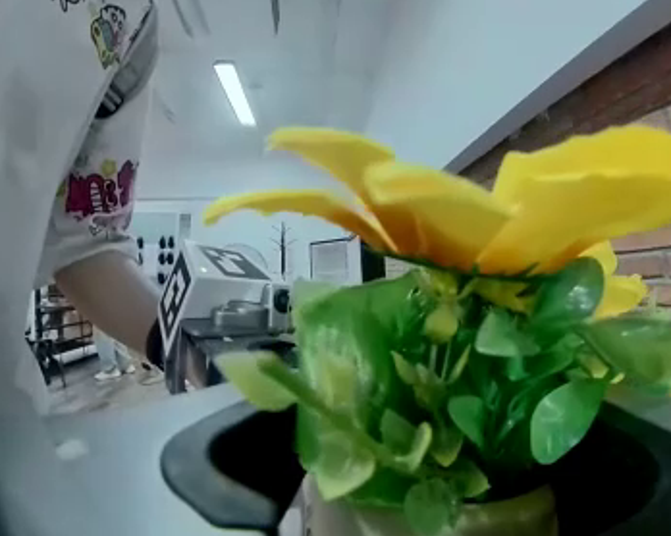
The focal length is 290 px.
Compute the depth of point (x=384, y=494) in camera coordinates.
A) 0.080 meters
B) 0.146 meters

A

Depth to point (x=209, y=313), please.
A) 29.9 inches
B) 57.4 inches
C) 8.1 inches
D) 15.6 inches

C

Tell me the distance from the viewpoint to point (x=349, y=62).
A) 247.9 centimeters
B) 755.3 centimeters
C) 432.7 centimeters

A

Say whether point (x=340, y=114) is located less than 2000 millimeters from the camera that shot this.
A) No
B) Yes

A

